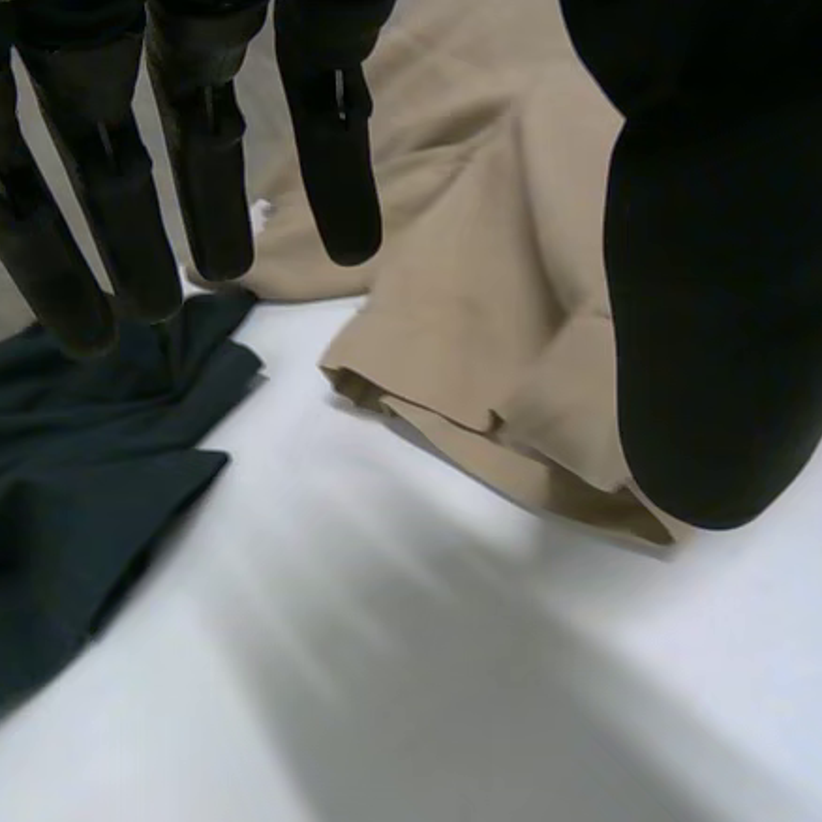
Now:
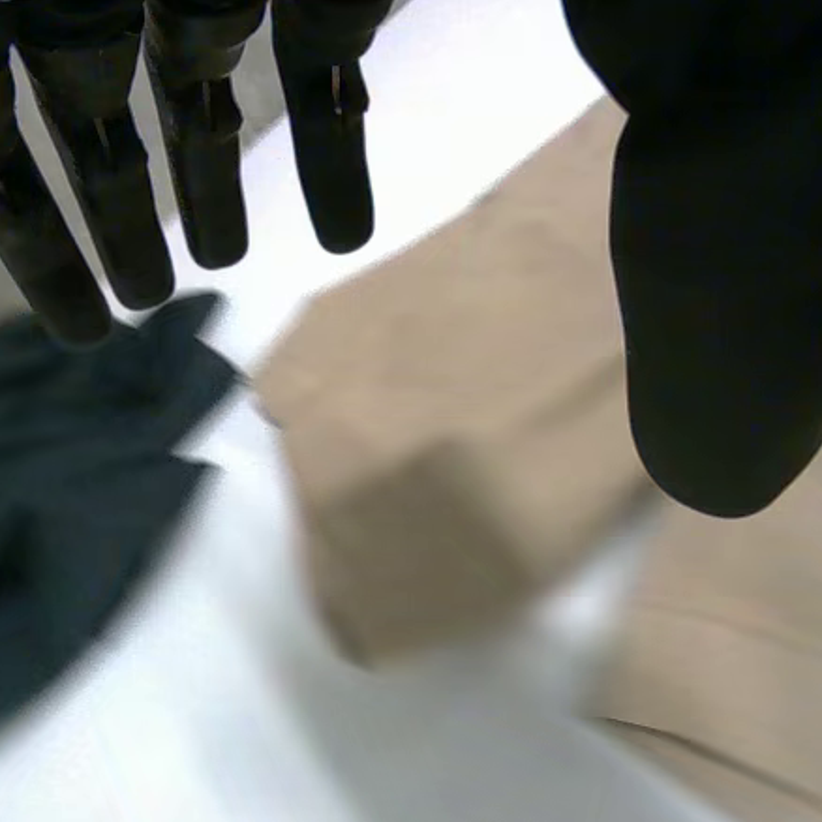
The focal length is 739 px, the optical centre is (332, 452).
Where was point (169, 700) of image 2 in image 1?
[153, 698]
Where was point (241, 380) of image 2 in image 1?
[269, 378]
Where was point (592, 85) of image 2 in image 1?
hidden
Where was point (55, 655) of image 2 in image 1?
[39, 647]
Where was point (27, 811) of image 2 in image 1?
out of view
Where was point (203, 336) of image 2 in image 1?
[231, 336]
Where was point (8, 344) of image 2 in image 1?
[30, 331]
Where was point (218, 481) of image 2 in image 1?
[231, 473]
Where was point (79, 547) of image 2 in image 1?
[76, 531]
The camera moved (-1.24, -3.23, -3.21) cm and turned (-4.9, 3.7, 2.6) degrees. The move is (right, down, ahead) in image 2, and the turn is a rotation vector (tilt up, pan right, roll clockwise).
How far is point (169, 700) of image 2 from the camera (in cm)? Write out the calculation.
Same point in image 1: (153, 698)
Lens distortion: small
Without the rotation = (153, 698) rotated by (4.9, -3.7, -2.6) degrees = (117, 642)
Disparity in y = 642 - 700 = -58 px
Pixels from centre = 642 - 452 = 190 px
Depth = (focal length * move down - pixels from centre * move ahead) / disparity = (739 * (-3.23) - 190 * (-3.21)) / (-58) = (-2386.97 - (-609.9)) / (-58) = -1777.07 / (-58) = 30.6 cm
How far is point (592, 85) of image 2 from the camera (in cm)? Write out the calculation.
Same point in image 1: hidden, so can't triangulate
Depth by eye: about 43.7 cm
